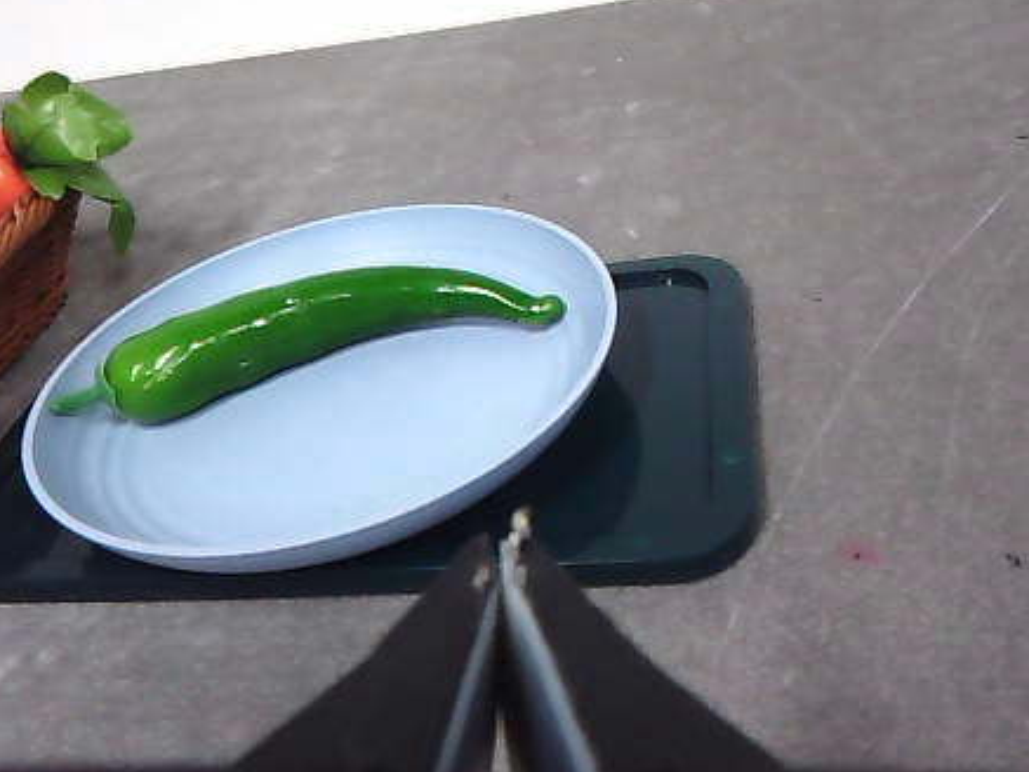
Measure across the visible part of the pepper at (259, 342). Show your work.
Real span ≈ 14.6 cm
Opposite edges: (95, 384), (502, 282)
Span in the image = √((502 − 95)² + (384 − 282)²) = 420 px
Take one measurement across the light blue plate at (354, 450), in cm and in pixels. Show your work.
Real span ≈ 19.0 cm
Opposite edges: (31, 488), (612, 294)
Span in the image = √((612 − 31)² + (488 − 294)²) = 613 px
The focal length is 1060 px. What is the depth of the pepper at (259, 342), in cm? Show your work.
Distance from the camera = focal length × real span / span in the image = 1060 × 14.6 / 420 = 36.8 cm
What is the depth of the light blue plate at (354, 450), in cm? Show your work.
Distance from the camera = focal length × real span / span in the image = 1060 × 19.0 / 613 = 32.9 cm
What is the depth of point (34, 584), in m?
0.33
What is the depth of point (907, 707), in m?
0.24
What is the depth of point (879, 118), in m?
0.49
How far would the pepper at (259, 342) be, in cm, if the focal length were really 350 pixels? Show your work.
Distance from the camera = focal length × real span / span in the image = 350 × 14.6 / 420 = 12.2 cm
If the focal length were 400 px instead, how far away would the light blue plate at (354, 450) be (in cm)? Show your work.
Distance from the camera = focal length × real span / span in the image = 400 × 19.0 / 613 = 12.4 cm
